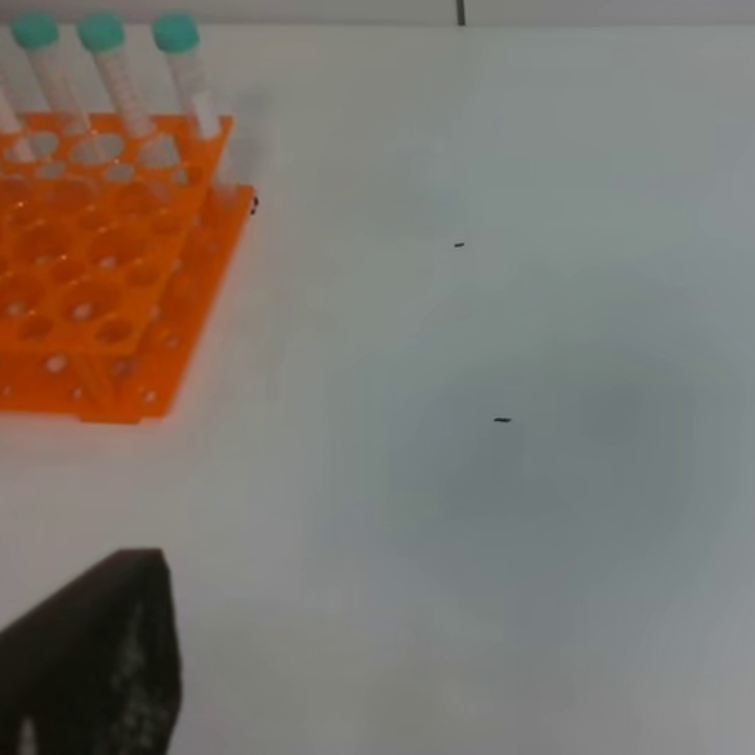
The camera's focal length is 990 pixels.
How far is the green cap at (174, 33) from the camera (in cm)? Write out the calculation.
Physical span ≈ 2.0 cm
Edges: (154, 33), (197, 33)
Span in pixels = 197 − 154 = 43 px
Depth = focal length × physical span ÷ span in pixels = 990 × 2.0 ÷ 43 = 46.0 cm
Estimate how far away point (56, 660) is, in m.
0.090
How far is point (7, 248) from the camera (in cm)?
47.9
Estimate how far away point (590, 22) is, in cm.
69.0
